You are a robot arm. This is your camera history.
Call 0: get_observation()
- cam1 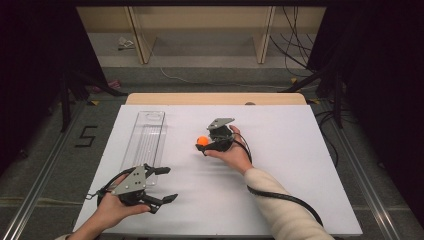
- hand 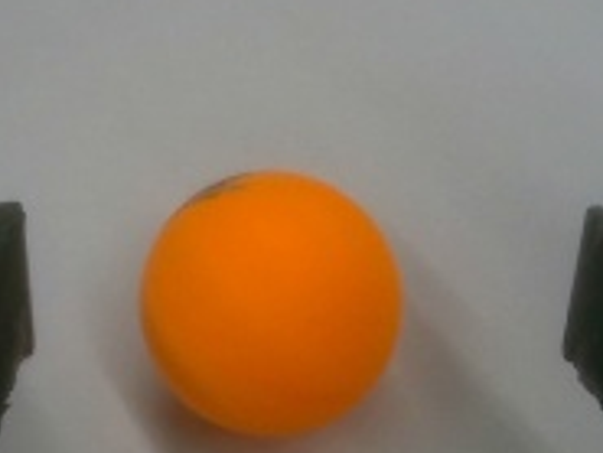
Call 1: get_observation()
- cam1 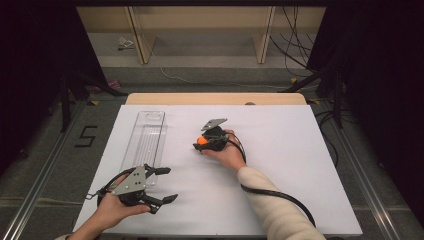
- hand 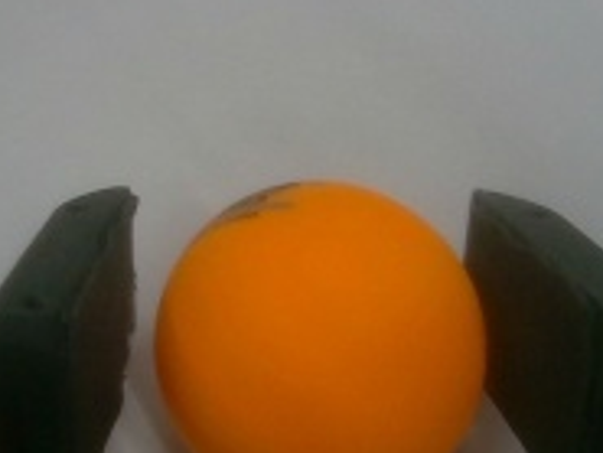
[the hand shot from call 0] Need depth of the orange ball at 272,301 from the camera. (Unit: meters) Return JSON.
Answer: {"result_m": 0.098}
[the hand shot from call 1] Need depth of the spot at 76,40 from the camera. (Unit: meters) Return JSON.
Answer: {"result_m": 0.145}
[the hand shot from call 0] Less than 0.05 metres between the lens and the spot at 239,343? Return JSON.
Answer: {"result": false}
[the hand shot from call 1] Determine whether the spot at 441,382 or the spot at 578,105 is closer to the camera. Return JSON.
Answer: {"result": "spot at 441,382"}
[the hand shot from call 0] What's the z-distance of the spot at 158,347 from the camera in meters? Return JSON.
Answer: {"result_m": 0.107}
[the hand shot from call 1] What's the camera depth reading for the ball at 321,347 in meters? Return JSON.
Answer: {"result_m": 0.070}
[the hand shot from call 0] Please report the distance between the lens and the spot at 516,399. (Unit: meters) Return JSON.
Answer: {"result_m": 0.132}
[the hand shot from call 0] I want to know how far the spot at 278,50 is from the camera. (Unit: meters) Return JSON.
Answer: {"result_m": 0.175}
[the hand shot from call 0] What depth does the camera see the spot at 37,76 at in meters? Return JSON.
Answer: {"result_m": 0.165}
